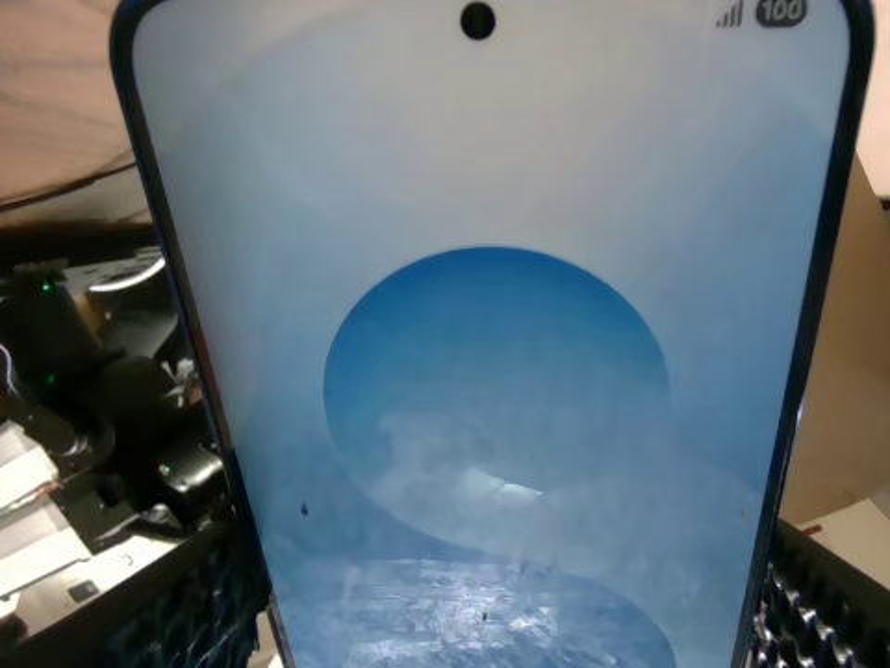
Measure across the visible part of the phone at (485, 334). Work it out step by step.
Actual size ≈ 7.7 cm
Opposite edges: (191, 334), (814, 334)
Size in pixels = 814 - 191 = 623 px
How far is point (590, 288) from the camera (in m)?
0.07
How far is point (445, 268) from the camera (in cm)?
7.1
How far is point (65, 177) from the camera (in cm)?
35.8
